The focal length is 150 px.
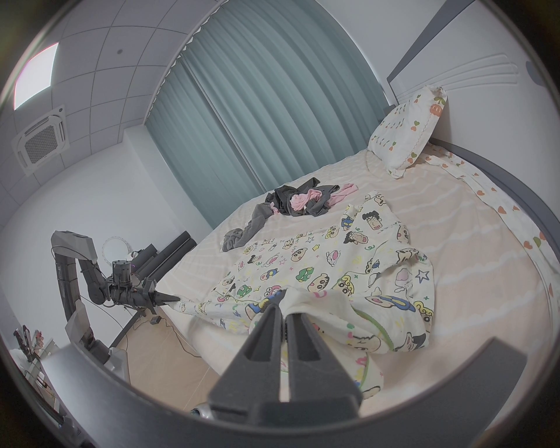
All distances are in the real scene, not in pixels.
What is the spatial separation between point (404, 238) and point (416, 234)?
4.3 cm

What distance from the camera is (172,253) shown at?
2.265 meters

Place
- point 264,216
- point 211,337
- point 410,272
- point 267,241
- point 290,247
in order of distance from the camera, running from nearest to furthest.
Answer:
point 410,272 < point 211,337 < point 290,247 < point 267,241 < point 264,216

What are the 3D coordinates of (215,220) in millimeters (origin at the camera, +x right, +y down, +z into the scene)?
(-1191, -83, 2704)

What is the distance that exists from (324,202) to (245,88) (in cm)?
170.6

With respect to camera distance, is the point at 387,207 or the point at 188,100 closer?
the point at 387,207

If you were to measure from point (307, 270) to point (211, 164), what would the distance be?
222.9cm

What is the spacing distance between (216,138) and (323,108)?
138.3 centimetres

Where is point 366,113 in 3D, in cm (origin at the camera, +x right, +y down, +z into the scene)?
(83.1, -106.4, 111.1)

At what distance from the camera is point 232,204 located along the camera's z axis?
233.0 centimetres

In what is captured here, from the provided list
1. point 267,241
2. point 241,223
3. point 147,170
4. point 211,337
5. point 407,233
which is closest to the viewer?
point 407,233

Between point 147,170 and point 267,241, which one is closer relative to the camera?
point 267,241

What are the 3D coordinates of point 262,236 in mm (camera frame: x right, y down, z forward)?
(-79, 53, 675)

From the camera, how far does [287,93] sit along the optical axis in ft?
3.983

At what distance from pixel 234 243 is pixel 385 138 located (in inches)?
37.17

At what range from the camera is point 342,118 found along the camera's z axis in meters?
1.215

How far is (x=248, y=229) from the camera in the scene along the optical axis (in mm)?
736

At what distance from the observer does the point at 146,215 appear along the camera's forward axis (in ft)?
6.751

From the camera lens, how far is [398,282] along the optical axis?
7.24 inches

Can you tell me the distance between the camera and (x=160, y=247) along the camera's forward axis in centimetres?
219.3

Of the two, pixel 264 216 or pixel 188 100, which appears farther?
pixel 188 100

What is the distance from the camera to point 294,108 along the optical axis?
1289 millimetres

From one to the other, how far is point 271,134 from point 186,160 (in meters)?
1.556
